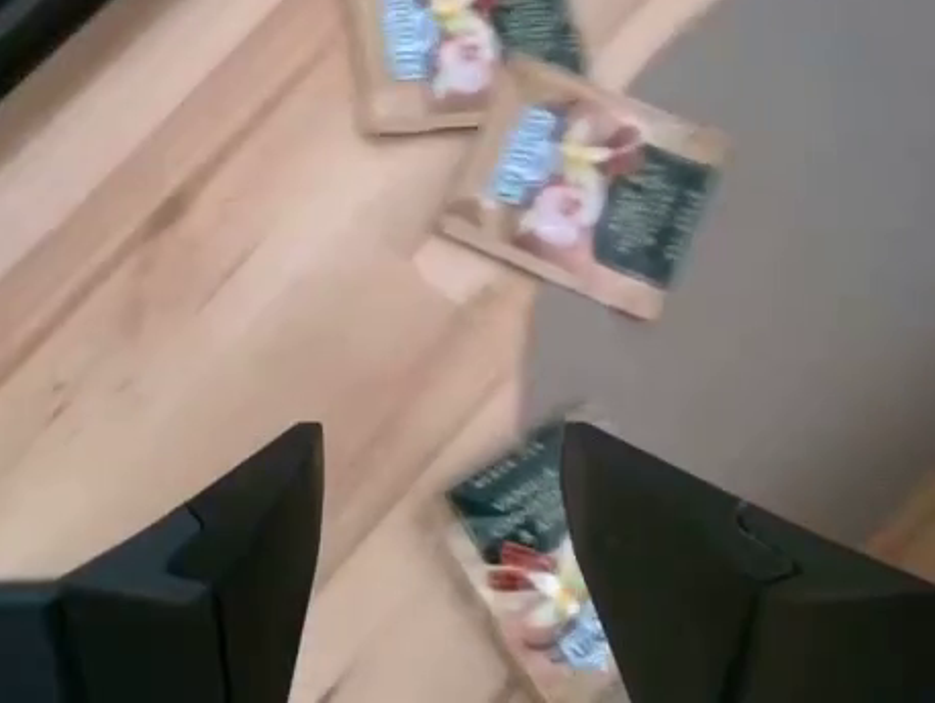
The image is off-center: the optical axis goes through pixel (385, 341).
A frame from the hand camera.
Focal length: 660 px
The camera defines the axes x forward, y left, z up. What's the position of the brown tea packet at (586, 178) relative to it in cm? (21.0, -6.4, 5.2)
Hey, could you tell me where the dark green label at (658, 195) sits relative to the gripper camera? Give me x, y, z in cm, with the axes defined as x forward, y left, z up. (21.1, -8.7, 4.7)
